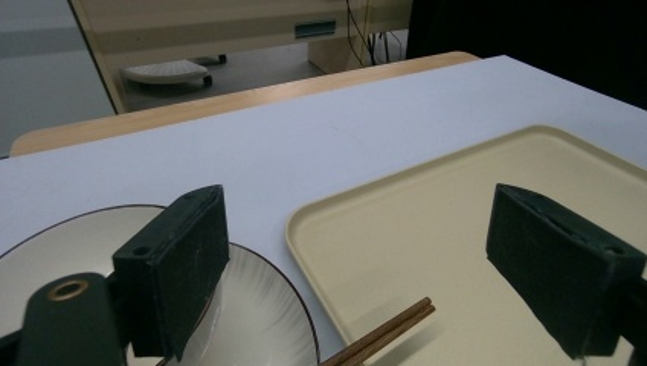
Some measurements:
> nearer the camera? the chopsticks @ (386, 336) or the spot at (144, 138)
the chopsticks @ (386, 336)
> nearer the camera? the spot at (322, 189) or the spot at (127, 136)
the spot at (322, 189)
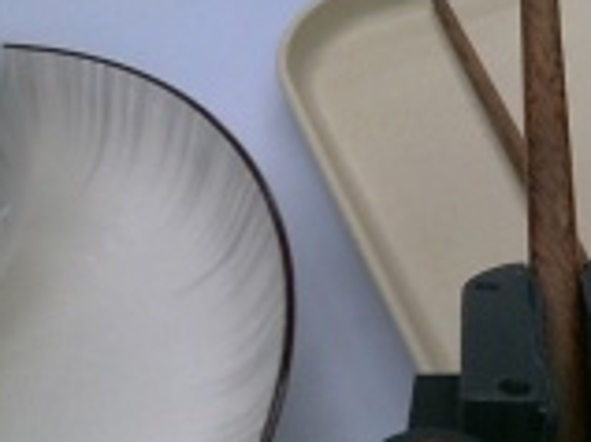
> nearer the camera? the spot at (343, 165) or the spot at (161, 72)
the spot at (343, 165)
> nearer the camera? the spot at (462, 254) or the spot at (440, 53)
the spot at (462, 254)
